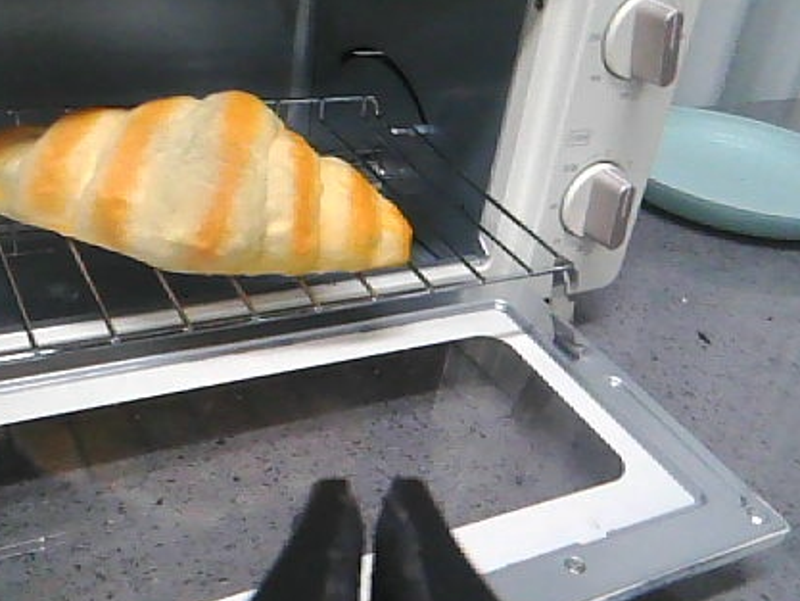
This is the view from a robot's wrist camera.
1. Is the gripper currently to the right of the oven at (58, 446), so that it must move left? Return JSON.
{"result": true}
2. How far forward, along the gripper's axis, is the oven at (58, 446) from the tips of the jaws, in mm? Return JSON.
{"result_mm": 218}
